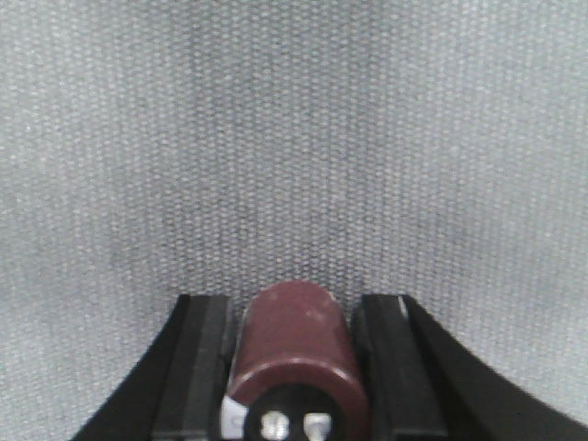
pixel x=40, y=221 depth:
12.6 centimeters
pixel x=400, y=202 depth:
12.7 centimeters
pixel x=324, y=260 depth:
13.0 centimeters
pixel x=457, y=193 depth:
12.6 centimeters
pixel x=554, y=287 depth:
13.1 centimeters
